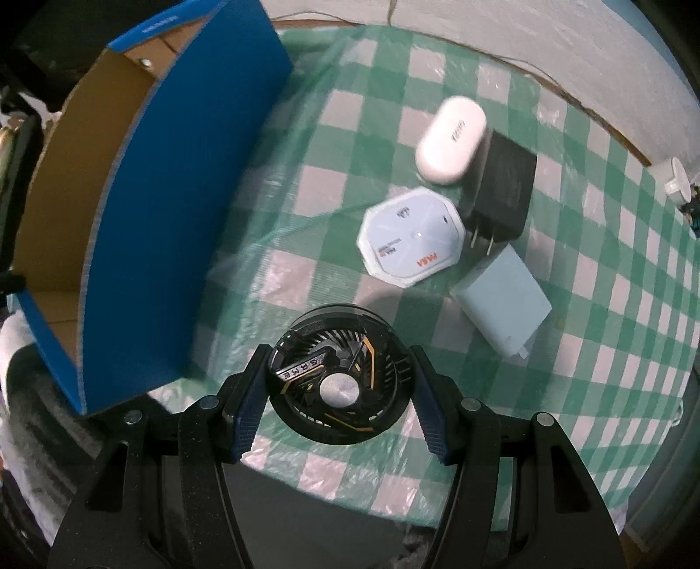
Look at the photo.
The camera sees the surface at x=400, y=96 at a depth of 17.3cm.
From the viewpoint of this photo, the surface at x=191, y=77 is 10.6cm away.
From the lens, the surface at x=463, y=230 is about 15.9cm away.
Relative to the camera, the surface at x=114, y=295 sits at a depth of 11.3cm.
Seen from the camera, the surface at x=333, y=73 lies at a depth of 17.5cm.
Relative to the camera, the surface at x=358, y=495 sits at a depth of 16.4cm.
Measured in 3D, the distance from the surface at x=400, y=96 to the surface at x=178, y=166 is 17.2cm.
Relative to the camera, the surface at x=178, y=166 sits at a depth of 13.3cm.
